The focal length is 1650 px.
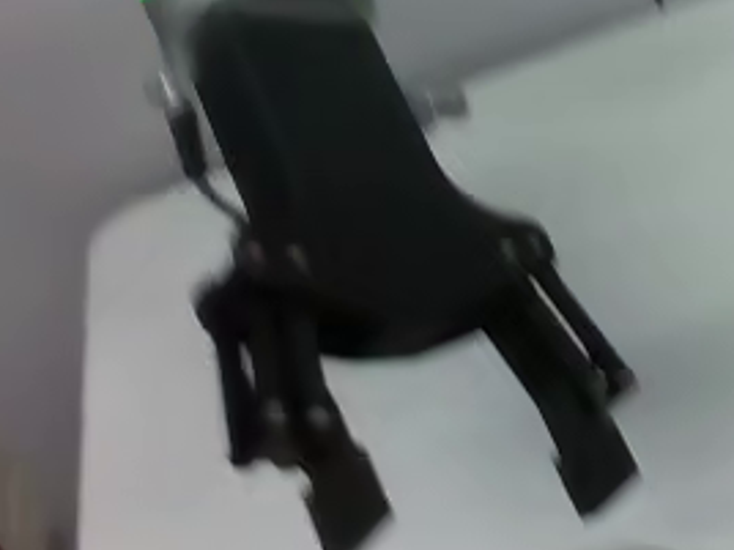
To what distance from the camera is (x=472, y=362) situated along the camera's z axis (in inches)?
24.79

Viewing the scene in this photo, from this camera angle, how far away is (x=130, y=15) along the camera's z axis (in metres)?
0.77

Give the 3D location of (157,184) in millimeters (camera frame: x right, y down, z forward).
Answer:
(-101, -44, 826)

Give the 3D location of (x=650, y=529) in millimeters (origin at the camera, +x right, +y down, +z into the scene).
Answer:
(91, 83, 534)

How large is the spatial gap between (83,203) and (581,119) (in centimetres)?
25.5

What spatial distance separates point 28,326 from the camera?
0.88m

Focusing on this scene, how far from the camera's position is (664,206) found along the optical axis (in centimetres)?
65.8

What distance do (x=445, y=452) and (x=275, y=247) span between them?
206 mm

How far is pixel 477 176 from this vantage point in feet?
2.37

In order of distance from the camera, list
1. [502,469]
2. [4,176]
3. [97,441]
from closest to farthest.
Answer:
1. [502,469]
2. [97,441]
3. [4,176]

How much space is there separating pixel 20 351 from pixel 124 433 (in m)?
0.23

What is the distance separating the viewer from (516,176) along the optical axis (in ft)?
2.33

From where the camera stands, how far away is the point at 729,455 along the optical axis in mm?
544

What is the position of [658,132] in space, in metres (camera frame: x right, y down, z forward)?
(0.124, -0.061, 0.699)

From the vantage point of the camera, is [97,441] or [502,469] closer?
[502,469]

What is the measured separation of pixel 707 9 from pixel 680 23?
0.050ft

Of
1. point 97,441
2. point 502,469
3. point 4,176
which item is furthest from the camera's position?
point 4,176

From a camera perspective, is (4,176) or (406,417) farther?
(4,176)

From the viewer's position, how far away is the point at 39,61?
2.557 feet

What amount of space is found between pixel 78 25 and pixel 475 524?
32.8 cm

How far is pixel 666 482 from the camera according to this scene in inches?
21.51

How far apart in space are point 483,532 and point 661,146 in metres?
0.21
